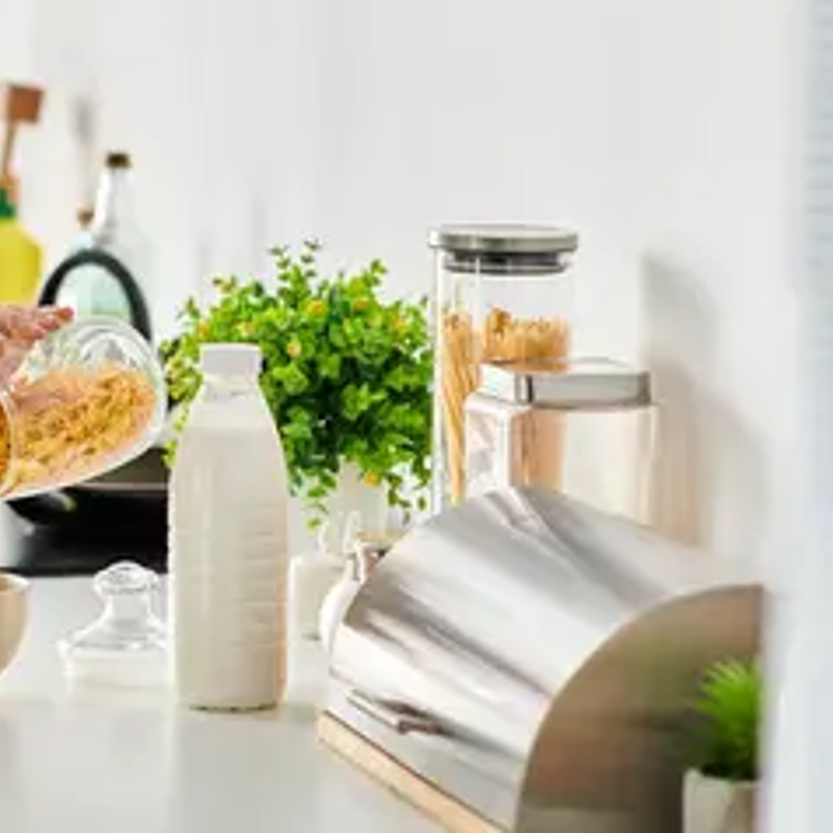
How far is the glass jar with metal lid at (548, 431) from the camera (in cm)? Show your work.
Edges: (465, 441), (656, 441)
Real span ≈ 12.8 cm
Span in the image = 656 - 465 = 191 px
Focal length ≈ 5030 px
Distance from the camera = focal length · real span / span in the image = 5030 · 12.8 / 191 = 337.1 cm
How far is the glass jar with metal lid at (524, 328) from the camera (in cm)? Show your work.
Edges: (450, 225), (452, 503)
Real span ≈ 19.0 cm
Span in the image = √((452 - 450)² + (503 - 225)²) = 278 px
Distance from the camera = focal length · real span / span in the image = 5030 · 19.0 / 278 = 343.8 cm
